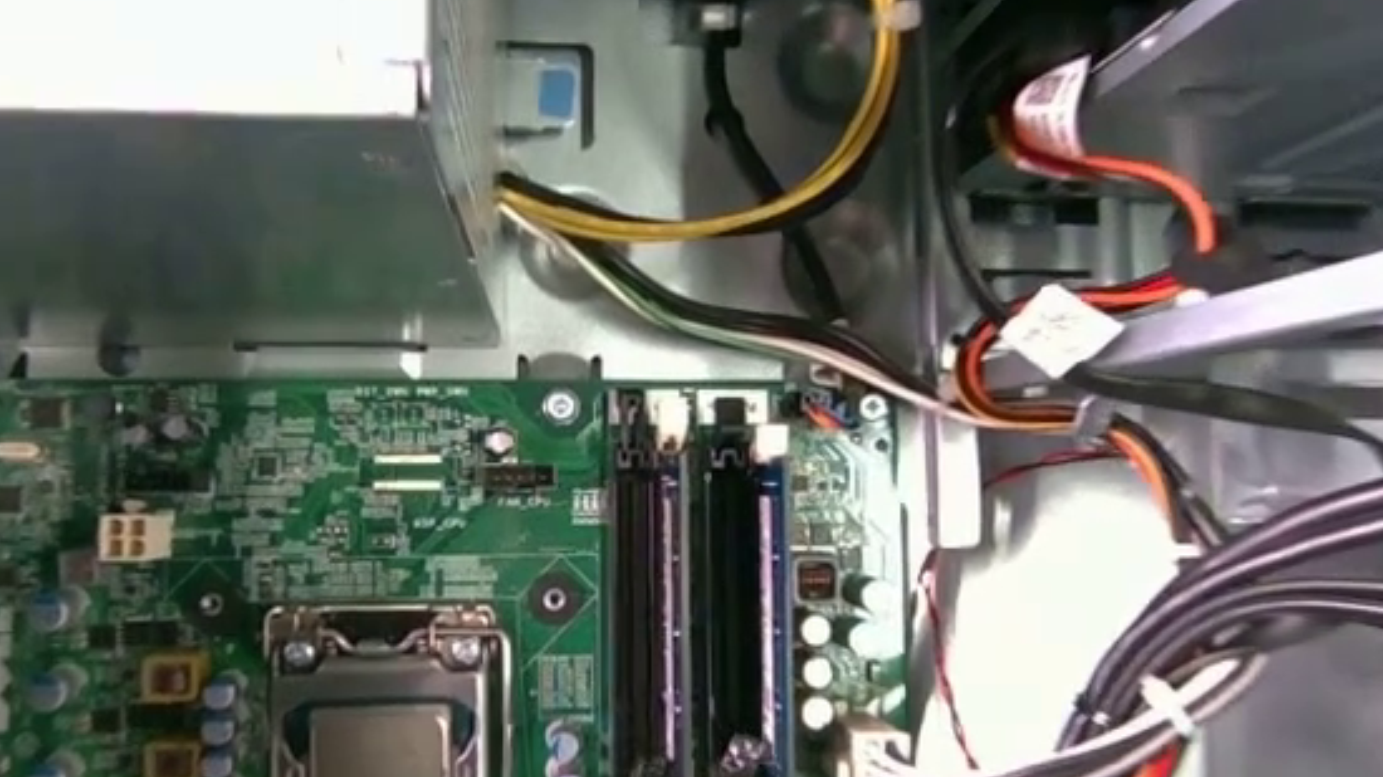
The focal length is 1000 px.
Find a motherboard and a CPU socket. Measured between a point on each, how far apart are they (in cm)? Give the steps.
Motherboard: pixel (212, 660), depth ≈ 21.6 cm
CPU socket: pixel (391, 727), depth ≈ 21.4 cm
Gap in the image plane ≈ 4.2 cm
Depth gap = 21.6 − 21.4 = 0.2 cm
Distance = √(gap in the image plane² + depth gap²) = √(4.2² + 0.2²) = 4.2 cm
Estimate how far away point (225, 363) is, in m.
0.23
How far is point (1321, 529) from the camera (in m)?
0.17
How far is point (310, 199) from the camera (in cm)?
11.2
